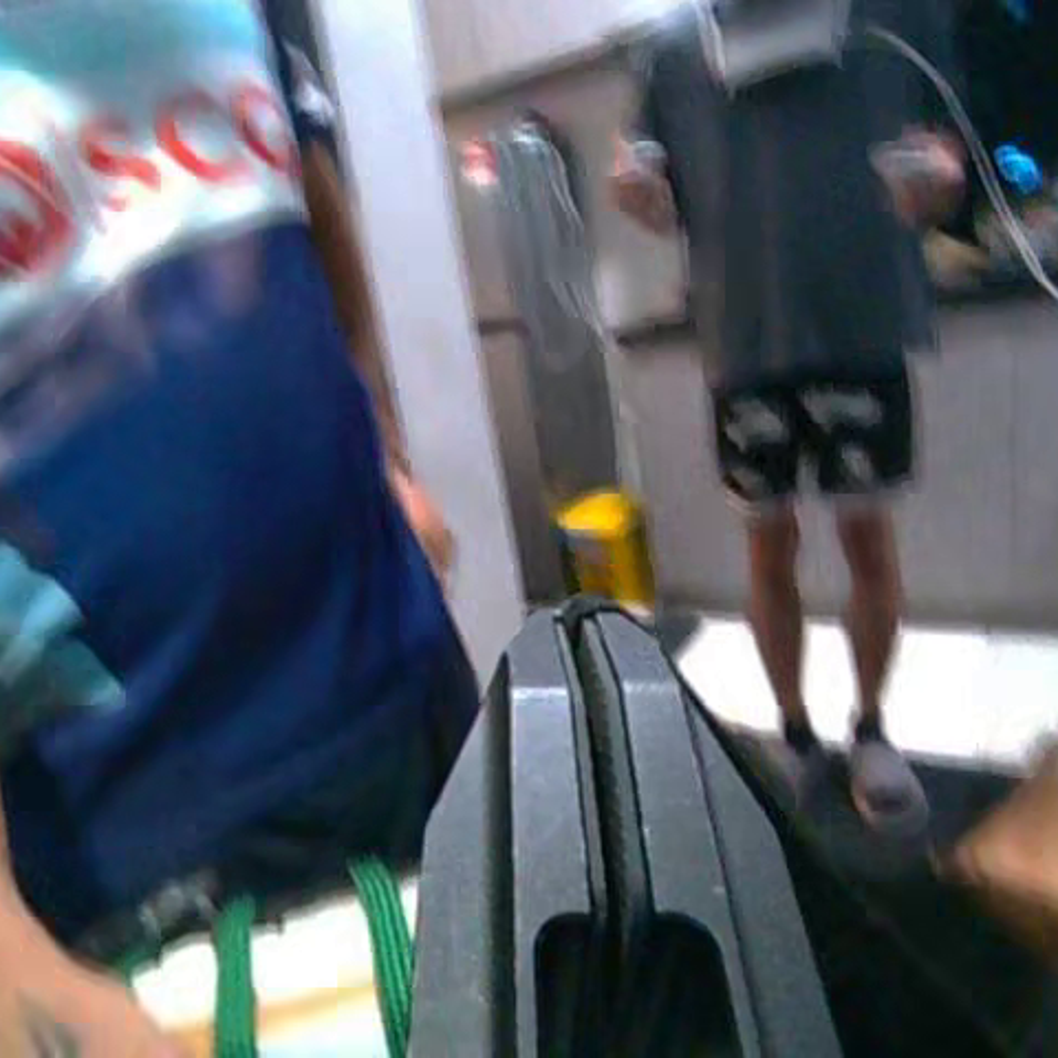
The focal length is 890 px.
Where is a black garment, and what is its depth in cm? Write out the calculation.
Pixel: (843, 428)
Opposite edges: (717, 450), (912, 430)
Apparent size = √((912 − 717)² + (450 − 430)²) = 196 px
Physical size ≈ 24.4 cm
Distance = focal length × physical size / apparent size = 890 × 24.4 / 196 = 110.8 cm
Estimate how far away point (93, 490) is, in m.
0.41
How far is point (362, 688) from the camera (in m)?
0.50
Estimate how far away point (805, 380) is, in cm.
112.9
